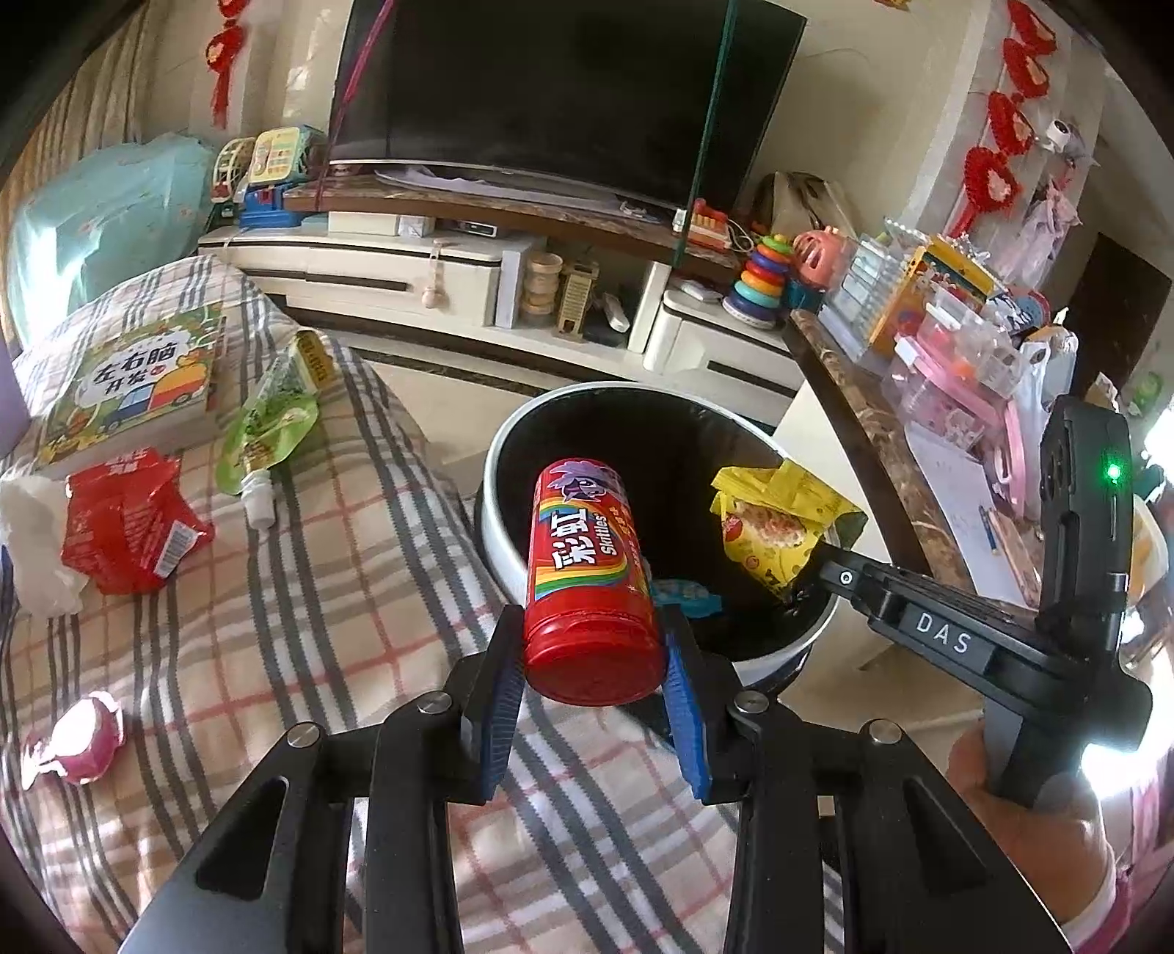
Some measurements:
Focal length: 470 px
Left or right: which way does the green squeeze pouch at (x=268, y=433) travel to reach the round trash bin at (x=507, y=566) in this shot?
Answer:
right
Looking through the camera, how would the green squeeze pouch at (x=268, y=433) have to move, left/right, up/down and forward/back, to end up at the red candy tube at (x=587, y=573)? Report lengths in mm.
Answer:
right 165, then down 51, then back 84
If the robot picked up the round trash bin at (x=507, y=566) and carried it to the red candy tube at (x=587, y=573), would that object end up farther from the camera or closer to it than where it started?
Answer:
closer
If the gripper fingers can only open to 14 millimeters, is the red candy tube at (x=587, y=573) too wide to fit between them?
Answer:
Yes
